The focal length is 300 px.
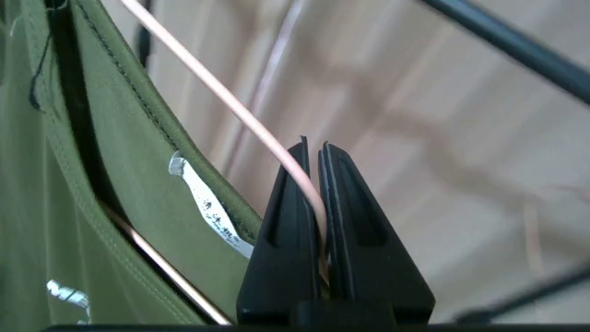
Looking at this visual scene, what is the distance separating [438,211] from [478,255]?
13.3 centimetres

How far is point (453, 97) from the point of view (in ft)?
1.622

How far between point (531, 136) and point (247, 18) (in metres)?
0.532

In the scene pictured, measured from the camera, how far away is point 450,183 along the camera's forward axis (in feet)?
1.886

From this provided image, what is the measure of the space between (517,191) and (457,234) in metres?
0.152

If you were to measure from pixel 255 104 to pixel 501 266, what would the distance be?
62.7 centimetres

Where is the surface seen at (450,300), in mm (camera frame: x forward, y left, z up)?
(732, -384, -327)

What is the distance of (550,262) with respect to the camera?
1.865 ft

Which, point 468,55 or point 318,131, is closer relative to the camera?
point 468,55

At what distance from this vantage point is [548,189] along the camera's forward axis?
0.500 meters

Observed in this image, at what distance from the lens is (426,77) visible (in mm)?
497

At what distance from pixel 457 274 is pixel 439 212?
0.585ft

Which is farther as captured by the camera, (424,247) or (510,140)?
(424,247)

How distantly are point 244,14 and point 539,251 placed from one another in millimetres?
723

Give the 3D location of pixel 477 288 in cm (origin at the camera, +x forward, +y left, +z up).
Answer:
(67.7, -41.6, -27.6)

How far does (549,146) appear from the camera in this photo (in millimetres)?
464

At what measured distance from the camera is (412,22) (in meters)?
0.461

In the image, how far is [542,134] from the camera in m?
0.461

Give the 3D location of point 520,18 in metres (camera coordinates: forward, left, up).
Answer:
(0.404, -0.308, 0.202)

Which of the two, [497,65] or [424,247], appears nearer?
[497,65]

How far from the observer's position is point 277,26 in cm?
55.4
